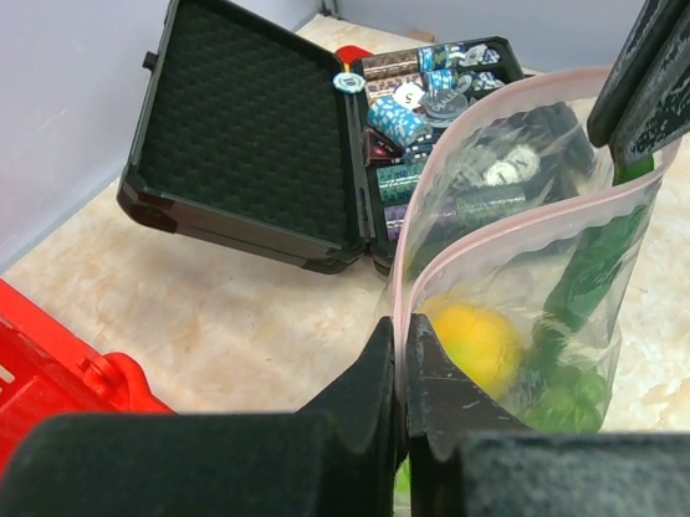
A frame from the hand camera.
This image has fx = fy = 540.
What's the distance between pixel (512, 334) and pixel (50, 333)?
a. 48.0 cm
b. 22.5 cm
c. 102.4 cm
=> b.
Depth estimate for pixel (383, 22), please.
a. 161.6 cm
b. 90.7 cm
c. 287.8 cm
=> b.
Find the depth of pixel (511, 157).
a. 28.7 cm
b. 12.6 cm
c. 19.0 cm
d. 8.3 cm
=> c.
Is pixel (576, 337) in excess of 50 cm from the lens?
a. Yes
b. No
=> b.
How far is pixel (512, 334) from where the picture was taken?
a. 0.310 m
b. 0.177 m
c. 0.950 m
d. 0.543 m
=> b.
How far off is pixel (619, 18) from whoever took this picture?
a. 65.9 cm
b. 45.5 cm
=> a.
